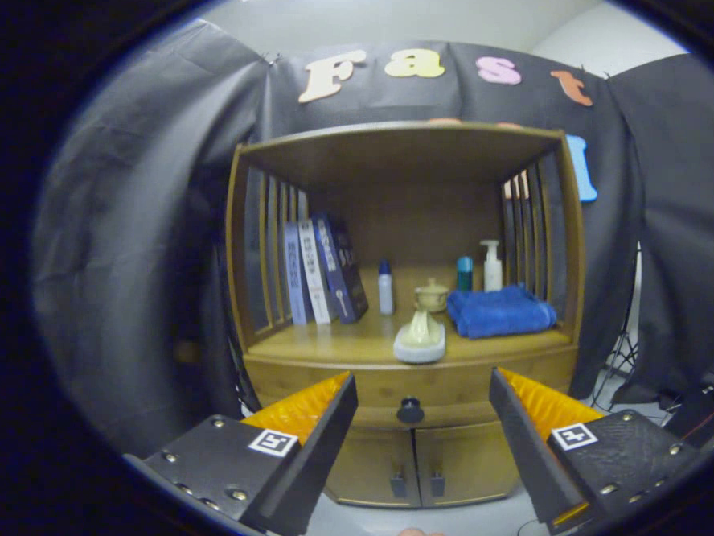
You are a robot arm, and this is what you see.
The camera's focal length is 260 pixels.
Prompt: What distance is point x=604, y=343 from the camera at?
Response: About 26 in.

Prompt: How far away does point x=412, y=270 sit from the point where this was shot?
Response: About 27 in.

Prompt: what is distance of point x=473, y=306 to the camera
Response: About 16 in.

